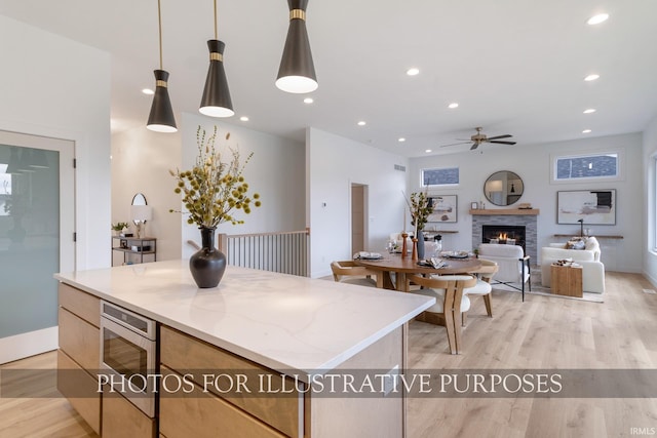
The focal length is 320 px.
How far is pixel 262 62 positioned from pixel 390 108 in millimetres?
2330

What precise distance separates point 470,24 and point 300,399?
3258 mm

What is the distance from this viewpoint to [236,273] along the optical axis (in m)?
2.15

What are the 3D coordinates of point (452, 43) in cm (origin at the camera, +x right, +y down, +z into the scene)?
(122, -173, 317)

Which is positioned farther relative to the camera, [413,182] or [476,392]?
[413,182]

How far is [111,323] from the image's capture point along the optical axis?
1544mm

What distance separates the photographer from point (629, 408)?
2139 millimetres

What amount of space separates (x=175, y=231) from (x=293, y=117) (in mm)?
2828

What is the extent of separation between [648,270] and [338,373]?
26.6 ft

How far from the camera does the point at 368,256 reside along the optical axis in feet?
12.3

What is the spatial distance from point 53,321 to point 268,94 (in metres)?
3.61

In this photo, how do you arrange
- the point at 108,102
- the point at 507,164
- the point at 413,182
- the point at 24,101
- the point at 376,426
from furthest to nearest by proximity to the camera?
the point at 413,182 → the point at 507,164 → the point at 108,102 → the point at 24,101 → the point at 376,426

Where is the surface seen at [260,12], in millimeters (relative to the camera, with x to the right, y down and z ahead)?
(-574, -1736, 2715)

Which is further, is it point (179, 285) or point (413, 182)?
point (413, 182)

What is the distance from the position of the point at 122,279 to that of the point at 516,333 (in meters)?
3.67

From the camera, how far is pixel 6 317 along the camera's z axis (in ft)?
9.34

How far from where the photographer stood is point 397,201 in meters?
9.48

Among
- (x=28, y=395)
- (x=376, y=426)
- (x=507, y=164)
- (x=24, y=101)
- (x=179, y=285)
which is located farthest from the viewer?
(x=507, y=164)

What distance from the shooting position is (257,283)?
1849 mm

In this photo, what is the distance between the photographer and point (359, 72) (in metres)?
3.82

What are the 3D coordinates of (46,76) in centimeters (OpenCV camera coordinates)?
(-264, -134, 302)

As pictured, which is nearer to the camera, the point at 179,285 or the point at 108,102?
the point at 179,285

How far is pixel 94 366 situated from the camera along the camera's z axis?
1694 mm
